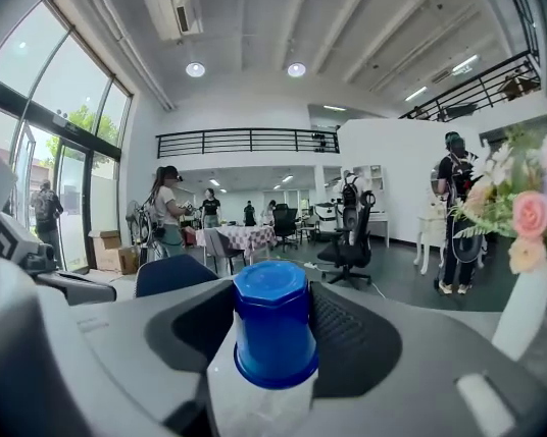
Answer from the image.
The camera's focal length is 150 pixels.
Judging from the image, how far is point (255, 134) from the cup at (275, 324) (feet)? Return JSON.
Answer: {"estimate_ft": 17.0}
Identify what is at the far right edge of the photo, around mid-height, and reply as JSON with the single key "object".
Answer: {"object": "flowers"}
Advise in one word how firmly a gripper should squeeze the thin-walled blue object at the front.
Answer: Gently
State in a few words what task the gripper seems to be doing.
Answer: Holding a blue plastic cup
